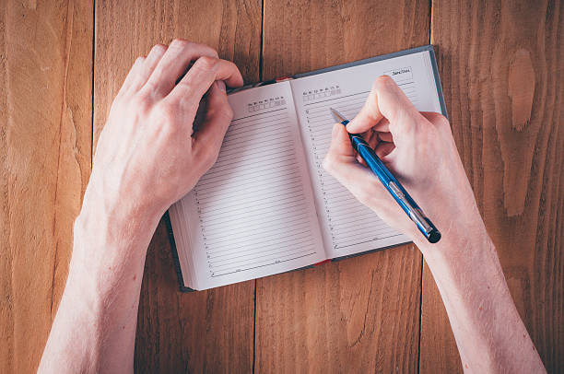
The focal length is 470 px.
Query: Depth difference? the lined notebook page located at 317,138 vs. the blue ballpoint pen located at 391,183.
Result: 98 millimetres.
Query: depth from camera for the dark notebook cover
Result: 466 millimetres.
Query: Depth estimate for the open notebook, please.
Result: 463 millimetres.
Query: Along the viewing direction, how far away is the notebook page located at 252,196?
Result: 462 millimetres.
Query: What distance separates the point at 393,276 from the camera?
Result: 477 millimetres.
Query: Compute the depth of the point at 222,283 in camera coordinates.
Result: 467 millimetres.
